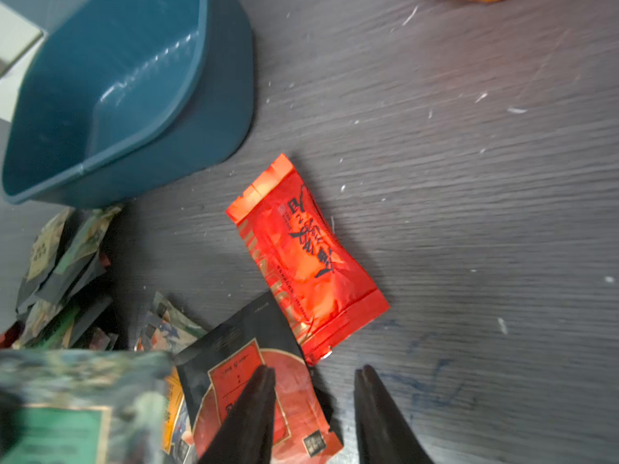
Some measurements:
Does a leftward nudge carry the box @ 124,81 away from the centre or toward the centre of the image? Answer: away from the centre
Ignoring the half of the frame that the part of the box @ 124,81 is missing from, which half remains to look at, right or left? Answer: left
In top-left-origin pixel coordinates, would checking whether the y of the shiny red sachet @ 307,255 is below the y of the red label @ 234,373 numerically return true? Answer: yes
